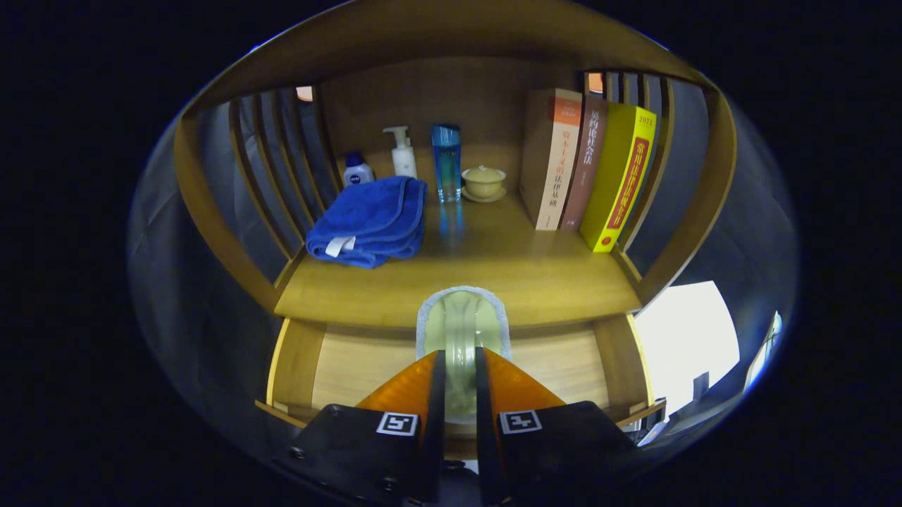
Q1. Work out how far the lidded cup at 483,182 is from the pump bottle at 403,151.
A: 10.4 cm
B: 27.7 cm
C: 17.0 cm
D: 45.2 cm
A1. C

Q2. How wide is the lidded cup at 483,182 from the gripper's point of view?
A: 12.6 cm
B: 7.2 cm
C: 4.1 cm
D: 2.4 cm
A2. B

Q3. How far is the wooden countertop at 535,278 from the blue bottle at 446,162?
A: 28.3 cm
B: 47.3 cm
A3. A

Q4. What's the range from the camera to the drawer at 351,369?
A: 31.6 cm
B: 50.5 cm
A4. A

